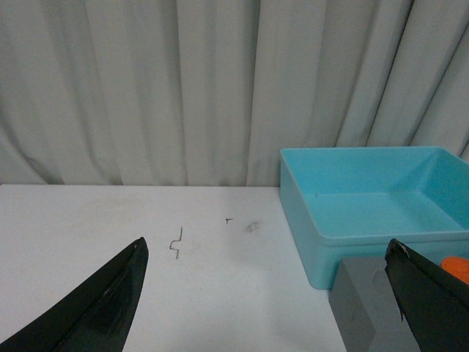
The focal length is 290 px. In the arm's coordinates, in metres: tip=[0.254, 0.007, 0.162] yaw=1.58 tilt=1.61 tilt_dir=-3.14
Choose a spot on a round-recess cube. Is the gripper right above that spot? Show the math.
Round-recess cube: pixel (363, 304)
Going straight down, the gripper lands: below the image
Offset right in the image ≈ 0.124 m
Offset up in the image ≈ 0.114 m
Image right, in the arm's axes = (cos(yaw), sin(yaw)) = (cos(1.58), sin(1.58)) = (-0.009, 1.000)
Image up, in the arm's axes = (-sin(yaw), cos(yaw)) = (-1.000, -0.009)
Move = offset right · image right + offset up · image up = 0.124 · (-0.009, 1.000) + 0.114 · (-1.000, -0.009) = (-0.115, 0.123) m
New position = tip + move = (0.254, 0.007) + (-0.115, 0.123) = (0.139, 0.130) m
Length of the move = √((-0.115)² + 0.123²) = 0.168 m
Lined up (within 0.02 m)? 0.168 ≥ 0.02, so no
